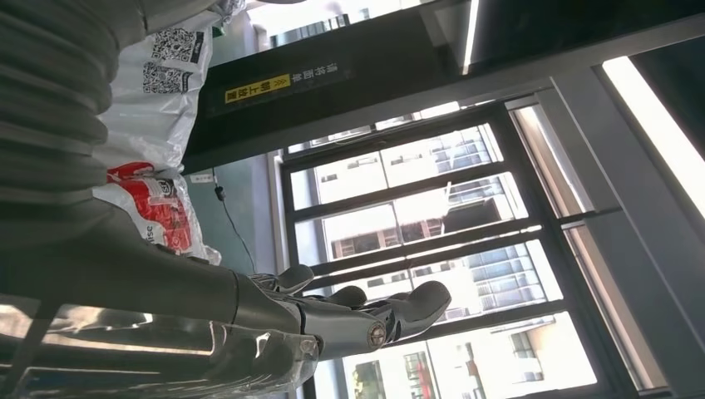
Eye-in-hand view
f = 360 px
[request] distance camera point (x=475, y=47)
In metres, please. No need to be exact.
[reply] roughly 0.35m
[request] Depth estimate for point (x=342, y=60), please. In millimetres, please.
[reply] roughly 391mm
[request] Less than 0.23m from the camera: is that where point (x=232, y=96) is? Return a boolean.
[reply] false
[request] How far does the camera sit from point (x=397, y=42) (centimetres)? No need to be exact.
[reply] roughly 38cm
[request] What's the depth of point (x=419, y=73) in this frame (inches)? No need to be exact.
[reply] roughly 14in
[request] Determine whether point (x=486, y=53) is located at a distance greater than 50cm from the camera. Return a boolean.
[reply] false
